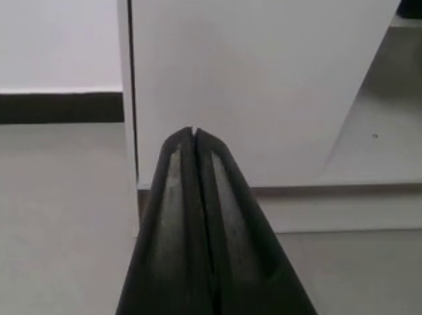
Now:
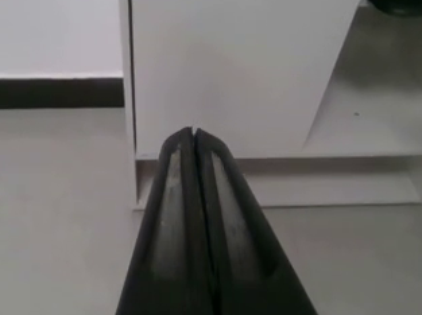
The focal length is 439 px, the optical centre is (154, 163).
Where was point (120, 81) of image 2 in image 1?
[120, 93]
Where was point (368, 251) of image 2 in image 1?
[387, 281]
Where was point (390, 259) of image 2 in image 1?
[410, 290]
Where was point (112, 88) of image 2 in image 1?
[113, 102]
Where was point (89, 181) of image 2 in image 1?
[89, 204]
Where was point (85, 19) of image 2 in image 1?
[84, 32]
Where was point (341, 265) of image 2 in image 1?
[358, 298]
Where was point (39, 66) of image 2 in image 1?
[36, 81]
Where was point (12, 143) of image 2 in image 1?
[8, 162]
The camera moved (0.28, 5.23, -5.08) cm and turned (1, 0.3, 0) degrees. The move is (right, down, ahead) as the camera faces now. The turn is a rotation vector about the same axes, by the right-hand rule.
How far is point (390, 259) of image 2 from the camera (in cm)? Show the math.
Match in image 1: (410, 290)
Lens distortion: too large to triangulate
Depth: about 73.8 cm
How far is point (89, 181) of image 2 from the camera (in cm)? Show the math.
Match in image 1: (89, 204)
Lens distortion: small
With the camera's turn undone = (89, 204) rotated by (-1, -0.3, 0) degrees = (87, 212)
Disparity in y = 212 - 181 = 31 px
Pixels from centre = 212 - 163 = 49 px
Depth = (focal length * move down - pixels from centre * move ahead) / disparity = (439 * 5.23 - 49 * (-5.08)) / 31 = (2295.97 - (-248.92)) / 31 = 2544.89 / 31 = 82.1 cm
